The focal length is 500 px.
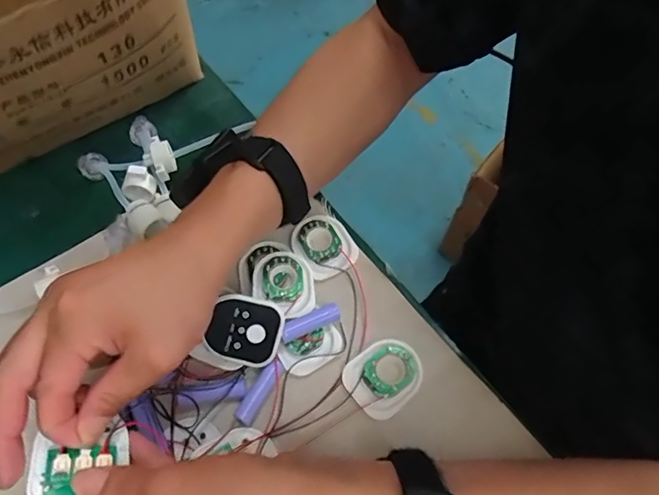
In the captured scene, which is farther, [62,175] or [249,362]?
[62,175]

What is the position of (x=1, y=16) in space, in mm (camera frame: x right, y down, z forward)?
(-201, -141, 304)

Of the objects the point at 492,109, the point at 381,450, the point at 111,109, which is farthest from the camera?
the point at 492,109

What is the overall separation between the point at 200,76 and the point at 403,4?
0.812 feet

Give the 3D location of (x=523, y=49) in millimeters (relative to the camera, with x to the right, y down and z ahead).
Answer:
(127, -129, 329)

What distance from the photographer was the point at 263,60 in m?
1.73

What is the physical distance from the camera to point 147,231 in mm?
399

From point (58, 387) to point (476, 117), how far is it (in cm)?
154.6

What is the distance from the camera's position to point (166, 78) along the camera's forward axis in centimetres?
47.7

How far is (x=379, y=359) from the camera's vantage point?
37.9 centimetres

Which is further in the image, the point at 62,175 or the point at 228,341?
the point at 62,175

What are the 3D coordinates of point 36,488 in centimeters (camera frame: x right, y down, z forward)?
(-15.2, 12.5, 25.9)

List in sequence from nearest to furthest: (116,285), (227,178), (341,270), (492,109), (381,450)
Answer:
1. (116,285)
2. (227,178)
3. (381,450)
4. (341,270)
5. (492,109)

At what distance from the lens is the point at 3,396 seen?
25.0 cm

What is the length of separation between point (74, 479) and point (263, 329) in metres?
0.15

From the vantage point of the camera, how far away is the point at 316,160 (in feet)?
1.26

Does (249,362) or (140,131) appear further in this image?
(140,131)

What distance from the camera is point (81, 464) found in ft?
0.87

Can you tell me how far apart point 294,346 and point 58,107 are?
0.894 ft

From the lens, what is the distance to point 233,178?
32.3 centimetres

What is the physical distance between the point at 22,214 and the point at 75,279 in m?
0.26

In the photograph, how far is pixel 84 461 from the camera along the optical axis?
0.27m

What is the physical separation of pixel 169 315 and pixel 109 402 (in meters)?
0.06
